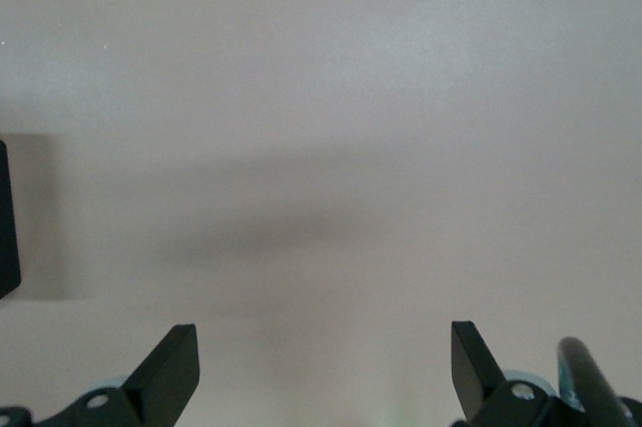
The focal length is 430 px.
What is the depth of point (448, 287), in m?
0.628
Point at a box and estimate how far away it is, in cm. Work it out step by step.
Position in the image: (2, 220)
Edges: (7, 158), (7, 294)
Size in pixels = 294 - 158 = 136 px
True size ~ 19.4 cm
Distance = focal length * true size / size in pixels = 430 * 19.4 / 136 = 61.3 cm
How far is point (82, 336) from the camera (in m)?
0.651
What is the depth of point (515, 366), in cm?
64.9
